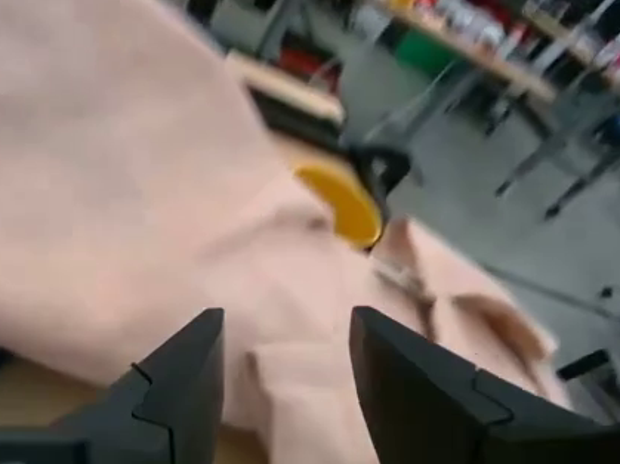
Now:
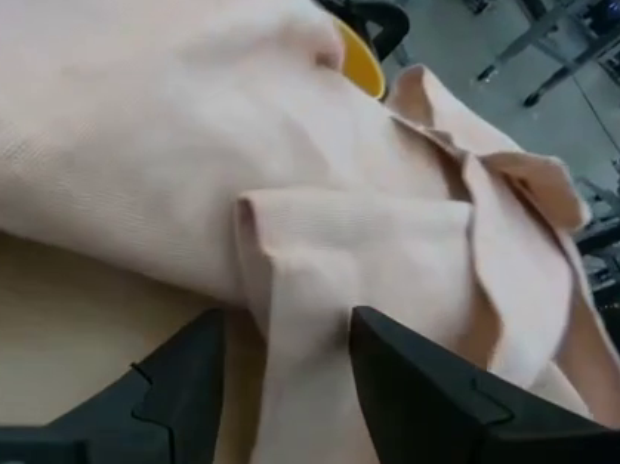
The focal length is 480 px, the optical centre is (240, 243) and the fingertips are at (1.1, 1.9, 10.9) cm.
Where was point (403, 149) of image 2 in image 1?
[382, 297]
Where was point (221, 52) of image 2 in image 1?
[231, 244]
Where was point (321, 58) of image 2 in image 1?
[314, 223]
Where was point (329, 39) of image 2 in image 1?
[316, 211]
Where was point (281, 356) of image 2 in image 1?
out of view
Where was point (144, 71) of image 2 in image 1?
[172, 269]
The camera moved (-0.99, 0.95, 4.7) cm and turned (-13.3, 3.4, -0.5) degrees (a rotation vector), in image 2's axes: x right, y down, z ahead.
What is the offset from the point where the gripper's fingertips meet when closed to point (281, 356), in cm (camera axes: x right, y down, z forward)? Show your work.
In image 1: out of view, so can't triangulate
Depth ≈ 9.7 cm
Right of the camera = (x − centre x) × depth / focal length = (281 − 240) × 9.7 / 480 = 0.8 cm
Down from the camera = (y − centre y) × depth / focal length = (356 − 243) × 9.7 / 480 = 2.3 cm
Offset = (right, down, depth) − fingertips = (0.8, 2.3, 9.7) − (1.1, 1.9, 10.9) = (-0.3, 0.4, -1.2) cm
Would the fingertips close on that exact spot? yes
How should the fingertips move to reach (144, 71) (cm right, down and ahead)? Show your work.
In image 1: (172, 269)
Lens distortion: small
Without the rotation = (172, 269) rotated by (13.3, -3.4, 0.5) degrees = (142, 156)
Disparity in y = 156 − 71 = 85 px
Pixels from centre = 156 − 243 = -87 px
Depth = (focal length × move down − pixels from centre × move ahead) / disparity = (480 × 0.95 − (-87) × 4.7) / 85 = (456 − (-408.9)) / 85 = 864.9 / 85 = 10.2 cm
Right of the camera = (x − centre x) × depth / focal length = (144 − 240) × 10.2 / 480 = -2.0 cm
Down from the camera = (y − centre y) × depth / focal length = (71 − 243) × 10.2 / 480 = -3.7 cm
Offset = (right, down, depth) − fingertips = (-2.0, -3.7, 10.2) − (1.1, 1.9, 10.9) = (-3.1, -5.6, -0.7) cm
Would the fingertips close on that exact spot? no
